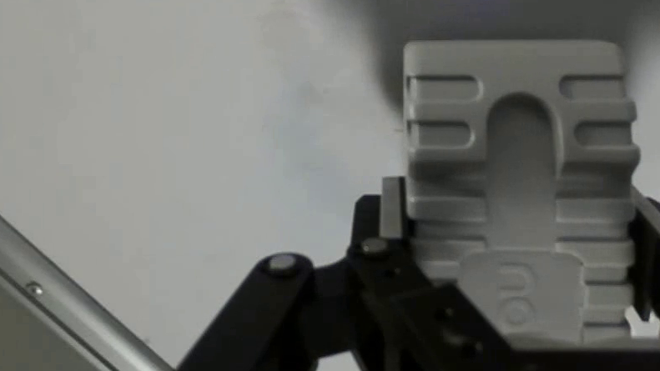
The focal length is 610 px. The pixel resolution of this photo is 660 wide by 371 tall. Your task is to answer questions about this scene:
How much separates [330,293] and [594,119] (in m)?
0.074

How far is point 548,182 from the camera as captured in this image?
14.2 centimetres

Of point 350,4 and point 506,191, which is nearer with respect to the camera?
point 506,191

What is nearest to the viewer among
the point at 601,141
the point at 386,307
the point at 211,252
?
the point at 386,307

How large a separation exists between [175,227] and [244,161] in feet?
0.144

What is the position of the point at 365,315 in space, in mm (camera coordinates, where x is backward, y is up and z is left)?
(-121, -25, -7)

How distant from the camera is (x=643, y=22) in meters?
0.184

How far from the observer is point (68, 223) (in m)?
0.267

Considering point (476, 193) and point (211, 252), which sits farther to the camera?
point (211, 252)

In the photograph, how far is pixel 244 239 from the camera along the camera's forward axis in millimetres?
251

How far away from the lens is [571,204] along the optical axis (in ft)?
0.464

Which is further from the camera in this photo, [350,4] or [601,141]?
[350,4]

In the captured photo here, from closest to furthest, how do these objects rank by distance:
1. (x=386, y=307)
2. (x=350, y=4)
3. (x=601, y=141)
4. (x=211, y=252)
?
(x=386, y=307) → (x=601, y=141) → (x=350, y=4) → (x=211, y=252)

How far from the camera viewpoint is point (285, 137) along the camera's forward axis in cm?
22.7

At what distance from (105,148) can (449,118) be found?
0.503ft

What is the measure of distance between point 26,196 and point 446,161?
0.196 metres

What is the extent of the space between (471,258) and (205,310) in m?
0.161

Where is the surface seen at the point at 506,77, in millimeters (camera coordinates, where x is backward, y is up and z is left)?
(-143, 26, -43)

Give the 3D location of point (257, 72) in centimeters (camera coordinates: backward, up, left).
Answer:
(-21.7, 4.0, 2.5)

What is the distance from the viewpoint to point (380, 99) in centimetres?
21.3

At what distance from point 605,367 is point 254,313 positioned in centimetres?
5.8

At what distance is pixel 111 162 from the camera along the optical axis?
0.247 metres

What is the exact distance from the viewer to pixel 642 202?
15.0cm
